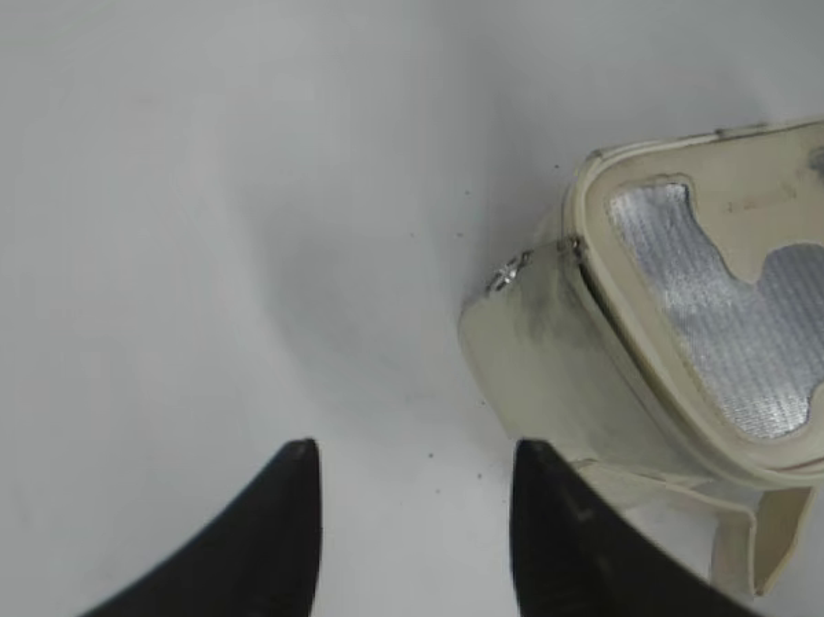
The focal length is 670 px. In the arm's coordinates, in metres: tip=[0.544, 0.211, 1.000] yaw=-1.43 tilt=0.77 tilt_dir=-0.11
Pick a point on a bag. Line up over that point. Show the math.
Bag: at (677, 345)
Going straight down, the gripper lands at: (294, 546)
Offset right in the picture: about 0.124 m
Offset up in the picture: about 0.069 m
Picture right, in the arm's axes = (cos(yaw), sin(yaw)) = (cos(-1.43), sin(-1.43)) = (0.140, -0.990)
Picture up, in the arm's axes = (-sin(yaw), cos(yaw)) = (0.990, 0.140)
Move = offset right * picture right + offset up * picture up = 0.124 * (0.140, -0.990) + 0.069 * (0.990, 0.140) = (0.086, -0.113) m
Goal = tip + move = (0.544, 0.211) + (0.086, -0.113) = (0.630, 0.098) m
Distance to move = sqrt(0.086^2 + (-0.113)^2) = 0.142 m
Already lined up (within 0.02 m)? 0.142 >= 0.02, so no
